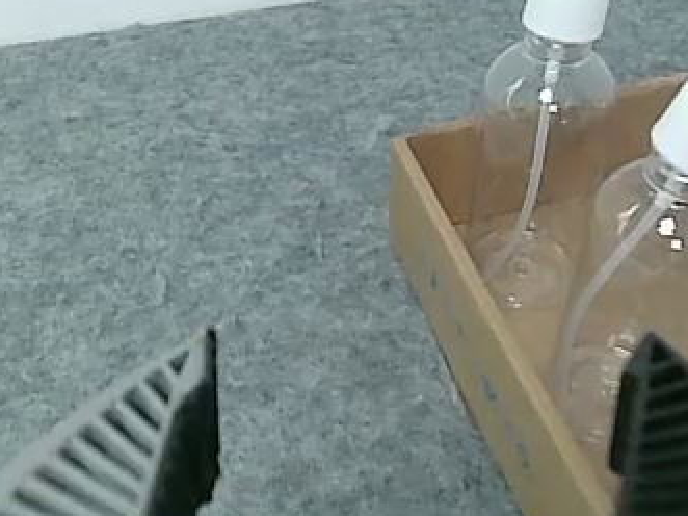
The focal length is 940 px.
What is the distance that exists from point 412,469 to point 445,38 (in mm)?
254

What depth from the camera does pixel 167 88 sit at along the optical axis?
46.6 cm

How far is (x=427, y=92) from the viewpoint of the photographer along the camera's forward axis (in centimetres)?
46.5

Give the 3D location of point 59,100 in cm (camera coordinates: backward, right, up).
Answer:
(-46.1, -14.2, 7.8)

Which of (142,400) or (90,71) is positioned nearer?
(142,400)

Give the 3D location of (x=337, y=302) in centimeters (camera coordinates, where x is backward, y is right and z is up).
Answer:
(-37.3, -0.3, -1.8)

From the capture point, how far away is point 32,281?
385 millimetres

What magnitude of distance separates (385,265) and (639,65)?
0.688 ft

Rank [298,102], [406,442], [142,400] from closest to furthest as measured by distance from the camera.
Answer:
[142,400]
[406,442]
[298,102]

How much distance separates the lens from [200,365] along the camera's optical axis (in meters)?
0.12

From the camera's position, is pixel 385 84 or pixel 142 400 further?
pixel 385 84

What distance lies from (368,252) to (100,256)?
113mm

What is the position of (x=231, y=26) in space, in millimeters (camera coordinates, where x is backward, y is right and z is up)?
(-498, -61, 125)

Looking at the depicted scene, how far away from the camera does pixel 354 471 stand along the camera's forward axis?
327mm

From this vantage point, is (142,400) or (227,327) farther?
(227,327)

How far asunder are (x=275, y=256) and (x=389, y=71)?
5.39 inches

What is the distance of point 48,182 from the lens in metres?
0.42

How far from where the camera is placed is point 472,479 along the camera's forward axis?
324 millimetres

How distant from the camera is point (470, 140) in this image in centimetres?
37.1

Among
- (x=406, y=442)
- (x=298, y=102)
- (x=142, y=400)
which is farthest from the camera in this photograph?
(x=298, y=102)

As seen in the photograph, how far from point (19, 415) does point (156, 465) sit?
0.27 m

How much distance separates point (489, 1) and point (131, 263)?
25.6cm

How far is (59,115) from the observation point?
1.489ft
